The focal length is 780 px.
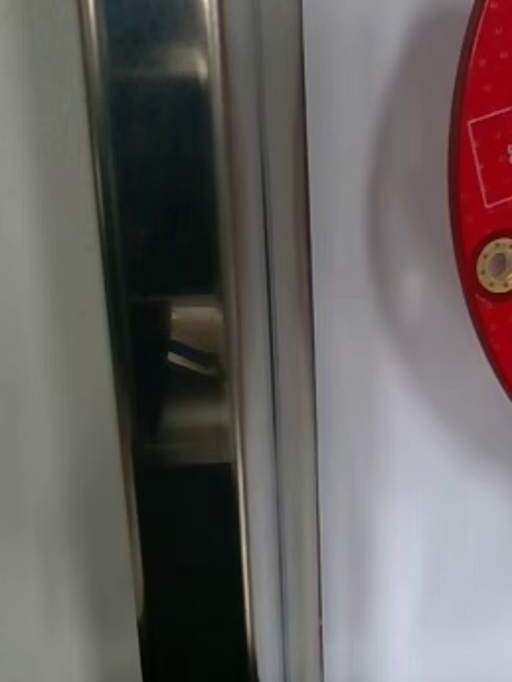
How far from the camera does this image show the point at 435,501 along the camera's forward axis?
0.111 metres

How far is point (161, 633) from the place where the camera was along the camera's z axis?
7.9cm

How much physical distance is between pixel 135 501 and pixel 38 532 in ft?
0.128

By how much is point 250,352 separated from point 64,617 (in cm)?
6.0

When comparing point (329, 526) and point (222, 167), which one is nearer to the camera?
point (222, 167)

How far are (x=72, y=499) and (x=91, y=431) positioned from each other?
1.0cm

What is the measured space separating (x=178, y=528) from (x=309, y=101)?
5.2 cm

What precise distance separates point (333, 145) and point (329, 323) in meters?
0.022

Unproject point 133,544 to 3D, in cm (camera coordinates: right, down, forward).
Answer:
(-1.2, 2.0, 7.7)

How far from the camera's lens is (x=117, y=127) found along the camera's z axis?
0.066 metres

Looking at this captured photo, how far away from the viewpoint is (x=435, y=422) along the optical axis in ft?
0.353

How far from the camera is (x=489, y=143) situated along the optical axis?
0.271 feet

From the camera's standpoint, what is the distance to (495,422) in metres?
0.109

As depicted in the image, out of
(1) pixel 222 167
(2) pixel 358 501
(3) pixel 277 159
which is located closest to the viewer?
(1) pixel 222 167

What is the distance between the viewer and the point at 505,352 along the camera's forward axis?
89mm

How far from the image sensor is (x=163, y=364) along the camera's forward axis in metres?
0.071

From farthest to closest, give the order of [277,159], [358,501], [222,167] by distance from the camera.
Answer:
1. [358,501]
2. [277,159]
3. [222,167]

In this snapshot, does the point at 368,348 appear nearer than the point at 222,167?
No

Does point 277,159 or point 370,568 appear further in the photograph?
point 370,568

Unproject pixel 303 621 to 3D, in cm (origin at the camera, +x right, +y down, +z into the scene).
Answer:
(0.7, 4.0, 11.0)

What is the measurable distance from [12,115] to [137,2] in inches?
1.37

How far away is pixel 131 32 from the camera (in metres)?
0.064

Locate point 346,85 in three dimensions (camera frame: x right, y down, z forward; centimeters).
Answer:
(1.1, -3.0, 9.4)
